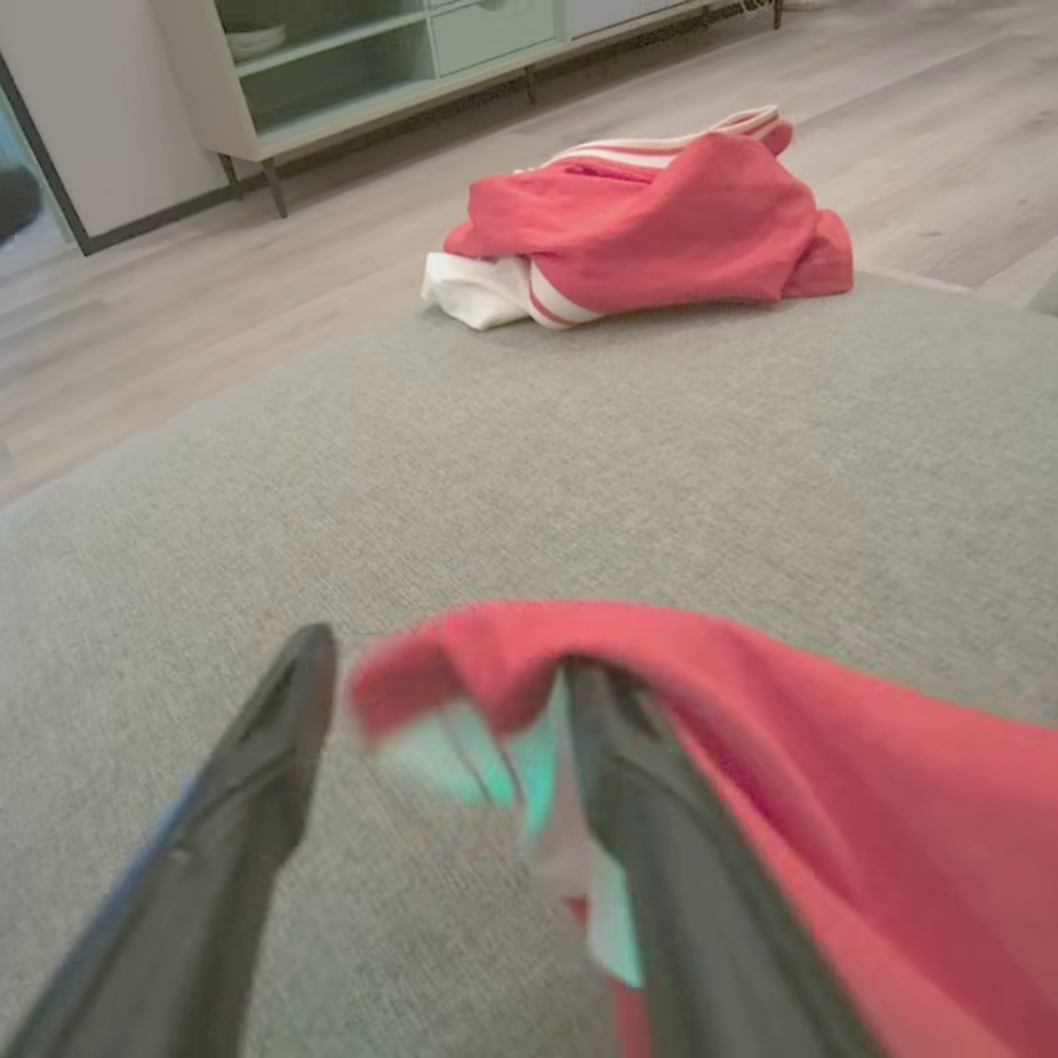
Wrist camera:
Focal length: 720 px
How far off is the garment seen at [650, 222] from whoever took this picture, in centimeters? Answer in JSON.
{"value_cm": 30.7}
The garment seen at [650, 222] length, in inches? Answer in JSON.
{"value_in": 7.0}
